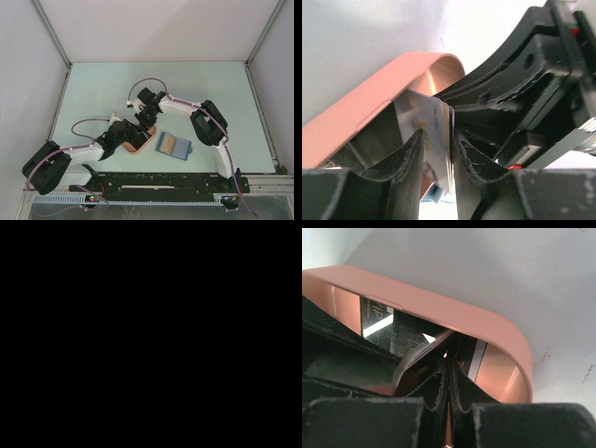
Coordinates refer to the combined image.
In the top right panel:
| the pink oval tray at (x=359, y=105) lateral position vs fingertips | Left: 4.5cm. |
